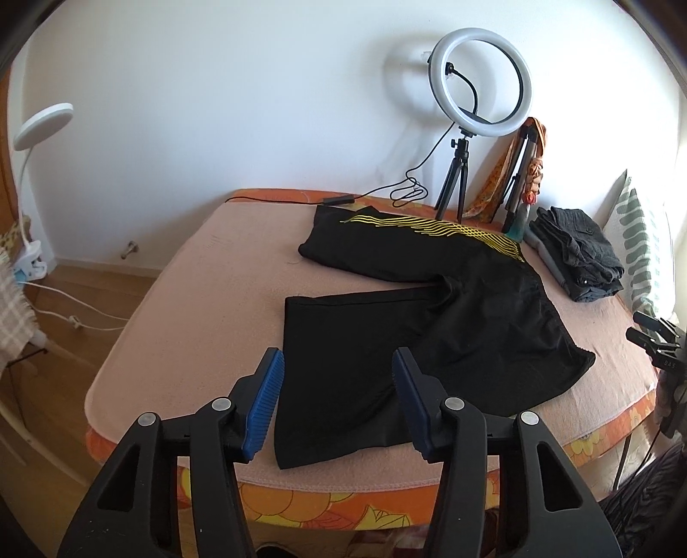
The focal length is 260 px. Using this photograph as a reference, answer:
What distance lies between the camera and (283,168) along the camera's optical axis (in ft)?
1.85

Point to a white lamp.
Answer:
(39, 129)

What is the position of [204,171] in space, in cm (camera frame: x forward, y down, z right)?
(55.9, -28.5, -34.0)

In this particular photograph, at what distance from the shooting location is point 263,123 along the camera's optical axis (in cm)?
48.8

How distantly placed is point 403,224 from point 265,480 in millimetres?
463

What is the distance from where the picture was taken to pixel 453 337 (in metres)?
0.27

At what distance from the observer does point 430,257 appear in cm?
40.4

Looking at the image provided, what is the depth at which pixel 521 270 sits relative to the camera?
0.40 metres

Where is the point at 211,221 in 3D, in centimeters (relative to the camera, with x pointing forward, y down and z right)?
(45.0, -12.1, -24.3)

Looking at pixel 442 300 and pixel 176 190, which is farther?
pixel 176 190

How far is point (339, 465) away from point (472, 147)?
645 millimetres

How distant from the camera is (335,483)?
0.539 feet

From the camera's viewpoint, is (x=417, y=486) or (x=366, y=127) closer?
(x=417, y=486)

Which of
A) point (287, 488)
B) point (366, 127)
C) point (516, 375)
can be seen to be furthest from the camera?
point (366, 127)

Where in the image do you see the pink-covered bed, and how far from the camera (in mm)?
[206,292], 310 mm

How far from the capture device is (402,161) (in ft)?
1.77

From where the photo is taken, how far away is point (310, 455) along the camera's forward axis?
0.17m

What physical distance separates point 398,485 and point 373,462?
0.03m

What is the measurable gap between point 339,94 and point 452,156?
28.9 centimetres
